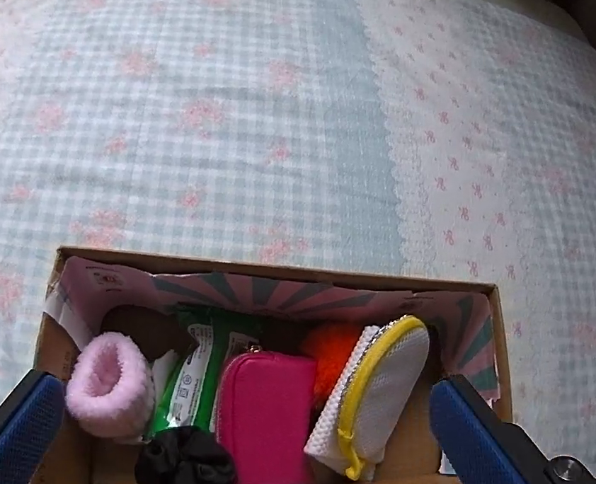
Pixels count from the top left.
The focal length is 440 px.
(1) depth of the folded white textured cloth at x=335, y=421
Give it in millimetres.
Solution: Roughly 267 millimetres from the viewpoint.
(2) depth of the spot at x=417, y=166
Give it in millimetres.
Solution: Roughly 456 millimetres from the viewpoint.
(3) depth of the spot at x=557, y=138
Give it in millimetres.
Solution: Roughly 519 millimetres from the viewpoint.
